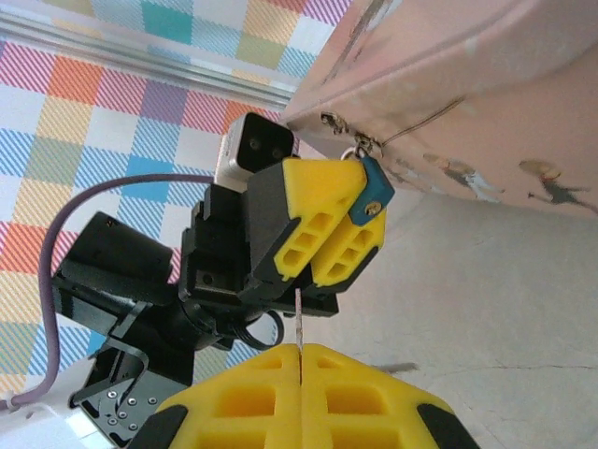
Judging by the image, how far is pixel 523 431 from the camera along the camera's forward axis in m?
0.200

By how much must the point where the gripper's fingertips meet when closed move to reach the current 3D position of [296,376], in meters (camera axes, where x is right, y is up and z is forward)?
(-0.001, 0.005, -0.019)

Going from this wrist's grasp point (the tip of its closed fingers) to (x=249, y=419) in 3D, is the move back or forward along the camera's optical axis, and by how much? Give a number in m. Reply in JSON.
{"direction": "back", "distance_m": 0.033}

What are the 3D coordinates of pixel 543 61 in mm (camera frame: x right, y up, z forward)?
(49, 32, 72)

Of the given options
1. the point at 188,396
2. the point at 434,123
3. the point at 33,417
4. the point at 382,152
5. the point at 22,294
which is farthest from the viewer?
the point at 22,294

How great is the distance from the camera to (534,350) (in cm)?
20.1

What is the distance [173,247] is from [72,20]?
1.577 feet

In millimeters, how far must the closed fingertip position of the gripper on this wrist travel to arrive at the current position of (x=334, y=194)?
89

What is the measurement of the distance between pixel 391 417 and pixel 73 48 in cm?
91.1

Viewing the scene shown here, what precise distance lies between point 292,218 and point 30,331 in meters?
0.719

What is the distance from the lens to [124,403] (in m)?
0.255

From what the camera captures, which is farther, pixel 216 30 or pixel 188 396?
pixel 216 30

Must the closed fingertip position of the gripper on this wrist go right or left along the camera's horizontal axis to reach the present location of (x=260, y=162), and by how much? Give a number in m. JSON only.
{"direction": "left", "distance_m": 0.024}

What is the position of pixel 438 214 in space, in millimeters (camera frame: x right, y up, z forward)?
(118, 9, 301)

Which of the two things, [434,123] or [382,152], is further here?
[382,152]

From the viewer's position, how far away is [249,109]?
0.858 m

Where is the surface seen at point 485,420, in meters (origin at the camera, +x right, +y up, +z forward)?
(0.117, -0.120, 0.224)

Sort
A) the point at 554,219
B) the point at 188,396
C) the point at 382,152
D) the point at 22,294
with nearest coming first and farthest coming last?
the point at 188,396
the point at 382,152
the point at 554,219
the point at 22,294

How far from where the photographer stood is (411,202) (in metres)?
0.342

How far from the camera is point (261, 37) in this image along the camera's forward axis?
0.688 m

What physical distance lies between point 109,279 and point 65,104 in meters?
0.681

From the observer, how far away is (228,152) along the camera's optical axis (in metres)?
0.241

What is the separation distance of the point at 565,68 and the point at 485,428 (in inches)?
8.90

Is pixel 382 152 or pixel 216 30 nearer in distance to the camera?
pixel 382 152

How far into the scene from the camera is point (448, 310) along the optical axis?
272mm

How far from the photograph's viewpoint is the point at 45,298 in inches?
8.95
